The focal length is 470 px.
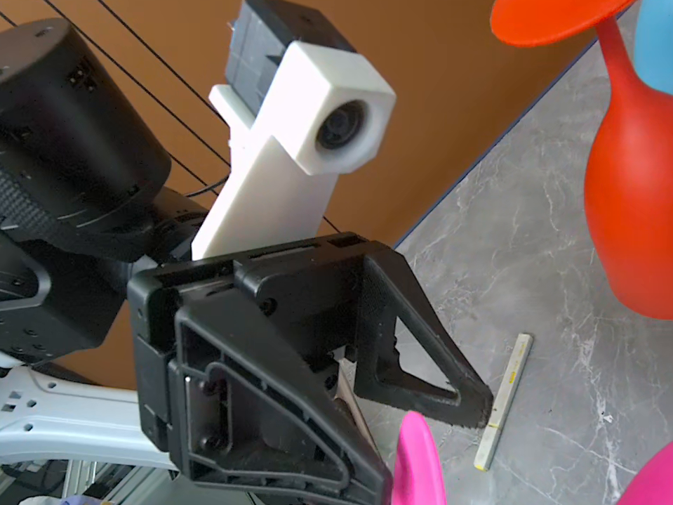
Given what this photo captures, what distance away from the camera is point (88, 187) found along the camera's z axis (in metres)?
0.213

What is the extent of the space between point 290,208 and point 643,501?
15.4 centimetres

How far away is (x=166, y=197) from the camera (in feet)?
0.855

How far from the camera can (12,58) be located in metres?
0.201

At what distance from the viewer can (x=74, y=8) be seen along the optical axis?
1.898 feet

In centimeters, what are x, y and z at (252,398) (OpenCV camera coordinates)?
(-2.6, 4.6, 16.4)

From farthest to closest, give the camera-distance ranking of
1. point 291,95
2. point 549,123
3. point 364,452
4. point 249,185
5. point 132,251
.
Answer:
point 549,123 → point 132,251 → point 249,185 → point 291,95 → point 364,452

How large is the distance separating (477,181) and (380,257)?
1.617ft

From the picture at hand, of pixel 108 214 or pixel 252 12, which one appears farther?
pixel 108 214

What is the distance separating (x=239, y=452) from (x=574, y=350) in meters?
0.343

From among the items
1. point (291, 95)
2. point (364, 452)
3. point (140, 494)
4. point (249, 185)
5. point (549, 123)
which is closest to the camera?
point (364, 452)

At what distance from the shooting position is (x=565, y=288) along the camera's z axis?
44.4 centimetres

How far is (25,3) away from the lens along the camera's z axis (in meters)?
0.570

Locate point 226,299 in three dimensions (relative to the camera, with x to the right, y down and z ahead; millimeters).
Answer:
(-33, 15, 164)

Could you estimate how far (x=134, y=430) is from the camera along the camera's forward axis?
1.313ft

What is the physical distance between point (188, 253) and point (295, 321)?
56 mm

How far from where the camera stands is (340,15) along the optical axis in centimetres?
62.9

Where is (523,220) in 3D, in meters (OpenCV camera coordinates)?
(0.226, -0.037, 0.541)

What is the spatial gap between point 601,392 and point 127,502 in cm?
74.6

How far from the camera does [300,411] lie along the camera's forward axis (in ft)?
0.463

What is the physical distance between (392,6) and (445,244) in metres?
0.290

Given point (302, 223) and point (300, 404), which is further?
point (302, 223)
